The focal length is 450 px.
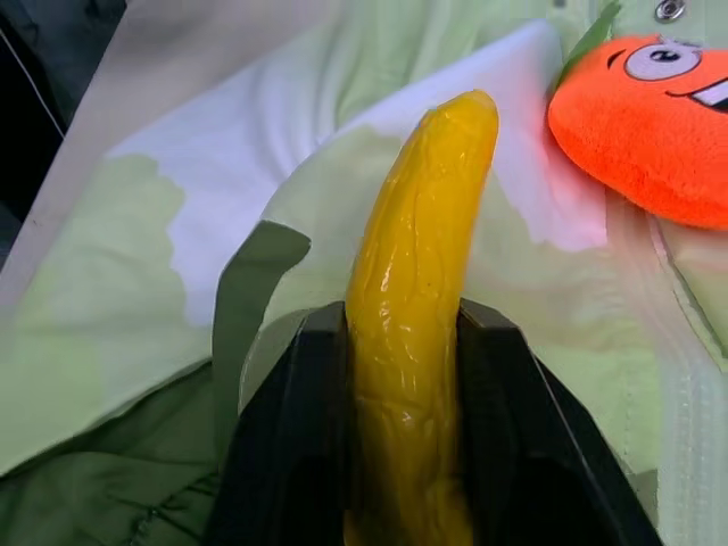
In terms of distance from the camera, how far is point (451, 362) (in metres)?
0.076

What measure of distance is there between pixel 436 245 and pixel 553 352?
0.065 m

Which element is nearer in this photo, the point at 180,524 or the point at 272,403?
the point at 272,403

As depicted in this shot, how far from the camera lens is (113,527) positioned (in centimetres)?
12.0

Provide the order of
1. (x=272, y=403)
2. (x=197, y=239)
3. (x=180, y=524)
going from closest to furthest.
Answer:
(x=272, y=403)
(x=180, y=524)
(x=197, y=239)

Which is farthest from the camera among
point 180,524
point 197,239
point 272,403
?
point 197,239

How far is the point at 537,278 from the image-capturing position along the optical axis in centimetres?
14.8

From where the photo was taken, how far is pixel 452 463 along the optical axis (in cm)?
7.0

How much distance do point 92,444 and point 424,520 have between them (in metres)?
0.117

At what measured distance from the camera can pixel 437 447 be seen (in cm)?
7.0

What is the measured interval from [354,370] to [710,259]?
142 millimetres

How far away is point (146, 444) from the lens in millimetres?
134

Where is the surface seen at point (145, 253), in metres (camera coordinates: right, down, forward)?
(-0.090, -0.008, 0.188)

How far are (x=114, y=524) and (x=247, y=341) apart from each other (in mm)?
62

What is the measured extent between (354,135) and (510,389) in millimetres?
100

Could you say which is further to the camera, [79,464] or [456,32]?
[456,32]

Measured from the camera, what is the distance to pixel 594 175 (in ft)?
0.523

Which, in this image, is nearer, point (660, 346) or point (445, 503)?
point (445, 503)

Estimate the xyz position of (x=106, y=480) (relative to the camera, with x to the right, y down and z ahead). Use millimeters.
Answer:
(-71, 59, 125)

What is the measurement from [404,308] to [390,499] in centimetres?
3.0

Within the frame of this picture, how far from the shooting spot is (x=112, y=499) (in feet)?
0.403

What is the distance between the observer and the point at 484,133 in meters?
0.096

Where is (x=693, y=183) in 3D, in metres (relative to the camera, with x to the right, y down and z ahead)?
(0.101, -0.027, 0.134)
